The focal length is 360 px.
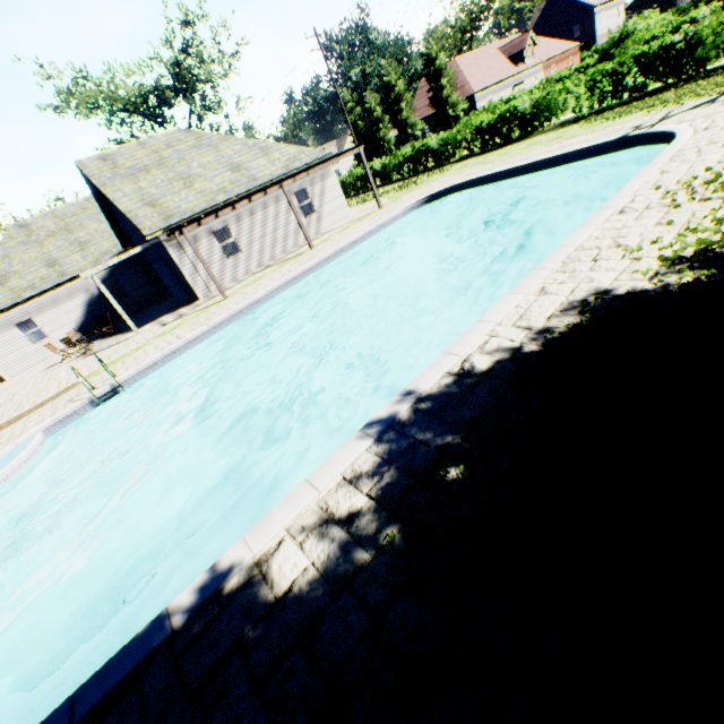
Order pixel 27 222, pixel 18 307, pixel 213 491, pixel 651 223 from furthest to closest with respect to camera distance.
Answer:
1. pixel 27 222
2. pixel 18 307
3. pixel 213 491
4. pixel 651 223

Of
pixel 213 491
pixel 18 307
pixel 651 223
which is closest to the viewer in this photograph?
pixel 651 223

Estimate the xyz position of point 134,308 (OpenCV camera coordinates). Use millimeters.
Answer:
(-15457, -3644, 24547)

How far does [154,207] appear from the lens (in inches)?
657

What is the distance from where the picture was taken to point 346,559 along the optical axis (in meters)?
3.06

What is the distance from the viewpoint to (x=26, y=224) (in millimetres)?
24141

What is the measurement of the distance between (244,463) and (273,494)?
1.70m

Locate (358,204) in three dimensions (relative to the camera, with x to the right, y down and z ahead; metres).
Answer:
(-0.28, -11.05, 25.34)

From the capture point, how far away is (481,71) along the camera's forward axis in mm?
42906

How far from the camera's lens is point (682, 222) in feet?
18.1

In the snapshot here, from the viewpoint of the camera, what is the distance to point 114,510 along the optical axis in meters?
8.45

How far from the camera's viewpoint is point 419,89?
159 feet

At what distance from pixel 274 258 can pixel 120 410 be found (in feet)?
36.8

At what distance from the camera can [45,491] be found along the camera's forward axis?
8500mm

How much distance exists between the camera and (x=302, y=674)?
247cm

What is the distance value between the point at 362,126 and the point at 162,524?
55680mm

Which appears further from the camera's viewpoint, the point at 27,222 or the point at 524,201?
the point at 27,222

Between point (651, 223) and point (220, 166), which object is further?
point (220, 166)

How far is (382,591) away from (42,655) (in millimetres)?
7187

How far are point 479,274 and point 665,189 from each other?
24.9ft

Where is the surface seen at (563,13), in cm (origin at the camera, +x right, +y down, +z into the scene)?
(3016, -5212, 5406)

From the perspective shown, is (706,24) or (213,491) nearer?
(213,491)

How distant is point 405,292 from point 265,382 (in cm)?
709
